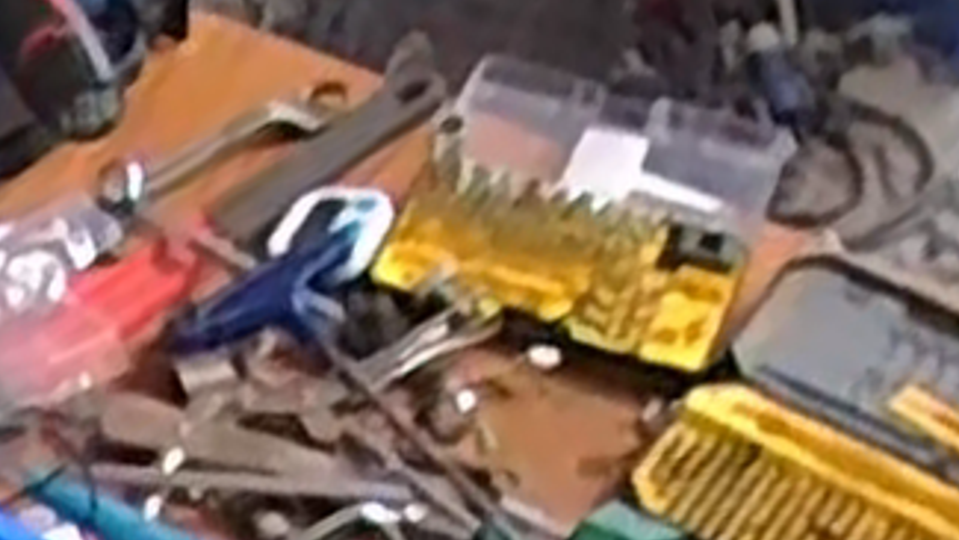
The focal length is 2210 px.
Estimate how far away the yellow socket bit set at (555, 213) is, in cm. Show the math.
Edge pixels: (408, 189), (738, 286)
True span: about 19.7 cm
Apparent span = sqrt((738 - 408)^2 + (286 - 189)^2) = 344 px
Depth = focal length * true span / apparent span = 2210 * 19.7 / 344 = 126.6 cm
